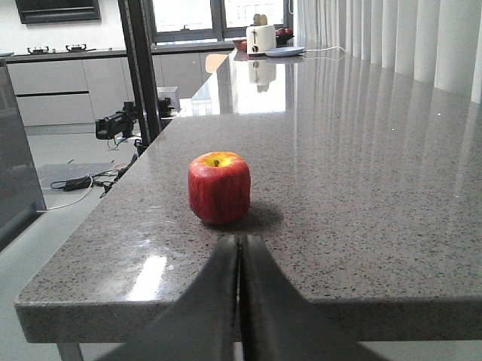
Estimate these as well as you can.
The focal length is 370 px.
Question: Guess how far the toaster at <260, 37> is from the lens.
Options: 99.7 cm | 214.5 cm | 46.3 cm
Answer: 214.5 cm

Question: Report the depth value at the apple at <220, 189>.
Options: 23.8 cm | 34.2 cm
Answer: 34.2 cm

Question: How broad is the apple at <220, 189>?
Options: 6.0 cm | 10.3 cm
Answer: 6.0 cm

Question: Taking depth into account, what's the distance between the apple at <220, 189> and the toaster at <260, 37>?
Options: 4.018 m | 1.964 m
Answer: 1.964 m

